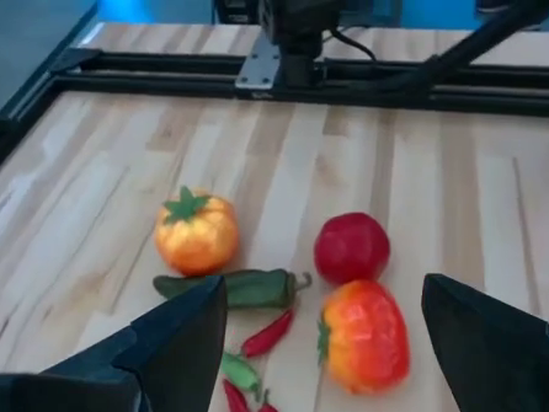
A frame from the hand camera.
Which object has the larger distance to the gripper's fingertips, the orange-red pepper at (364, 335) or the red tomato at (352, 247)?
=> the red tomato
To bring the orange-red pepper at (364, 335) to the orange pepper at (196, 231), is the motion to the right or to the left in the image?
=> left
Looking at this image, if the gripper moves 10 cm forward, will the fingertips stop short of the orange pepper at (196, 231)?
=> yep
